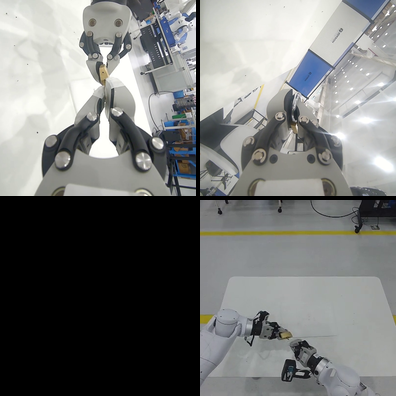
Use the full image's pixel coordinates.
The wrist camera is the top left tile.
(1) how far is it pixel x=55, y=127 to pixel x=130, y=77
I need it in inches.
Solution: 17.2
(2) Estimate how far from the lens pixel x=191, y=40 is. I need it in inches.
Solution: 170.3
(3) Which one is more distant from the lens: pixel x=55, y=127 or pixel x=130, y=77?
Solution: pixel x=130, y=77
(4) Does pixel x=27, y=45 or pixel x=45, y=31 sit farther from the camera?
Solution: pixel x=45, y=31
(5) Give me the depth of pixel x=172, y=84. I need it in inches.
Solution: 111.1
